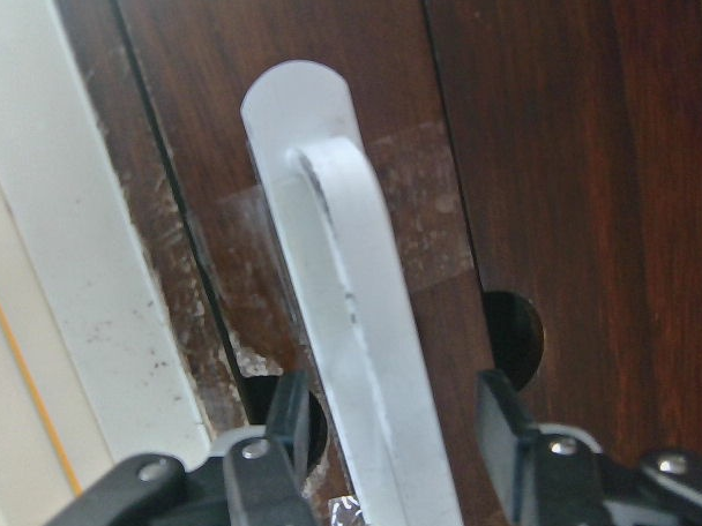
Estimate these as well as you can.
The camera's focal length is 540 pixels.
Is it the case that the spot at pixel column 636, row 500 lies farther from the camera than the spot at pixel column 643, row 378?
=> No.
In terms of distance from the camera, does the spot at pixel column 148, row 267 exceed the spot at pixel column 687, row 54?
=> No.
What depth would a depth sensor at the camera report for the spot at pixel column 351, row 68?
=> 14.6 centimeters.
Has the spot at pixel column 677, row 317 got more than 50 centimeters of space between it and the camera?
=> No.
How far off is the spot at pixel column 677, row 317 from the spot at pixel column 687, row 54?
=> 9.0 centimeters.
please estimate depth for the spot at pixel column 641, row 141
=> 17.5 centimeters.
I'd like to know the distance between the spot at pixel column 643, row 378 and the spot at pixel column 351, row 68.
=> 15.0 centimeters.
